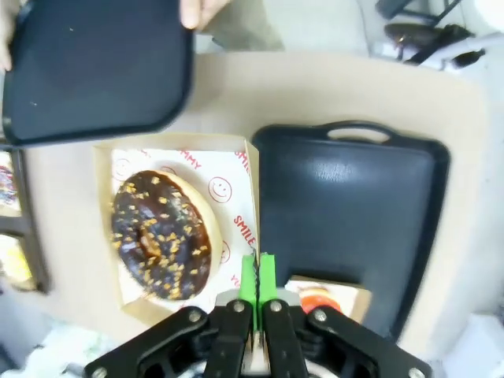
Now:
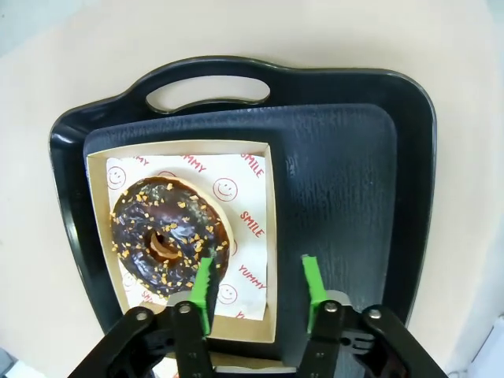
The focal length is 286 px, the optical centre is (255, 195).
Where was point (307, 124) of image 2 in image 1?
[399, 157]
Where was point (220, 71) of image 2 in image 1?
[374, 129]
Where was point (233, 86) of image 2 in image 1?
[371, 134]
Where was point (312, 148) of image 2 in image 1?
[399, 168]
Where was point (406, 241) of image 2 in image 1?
[433, 215]
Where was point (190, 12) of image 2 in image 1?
[353, 88]
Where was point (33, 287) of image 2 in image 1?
hidden
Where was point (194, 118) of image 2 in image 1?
[348, 145]
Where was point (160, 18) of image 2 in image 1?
[336, 85]
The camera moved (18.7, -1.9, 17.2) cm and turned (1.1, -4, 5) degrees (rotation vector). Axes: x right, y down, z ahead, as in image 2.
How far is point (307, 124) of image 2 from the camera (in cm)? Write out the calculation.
Match in image 1: (399, 157)
Lens distortion: too large to triangulate
Depth ≈ 17.8 cm
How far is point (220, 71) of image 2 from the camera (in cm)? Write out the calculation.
Match in image 1: (374, 129)
Lens distortion: too large to triangulate
Depth ≈ 15.5 cm
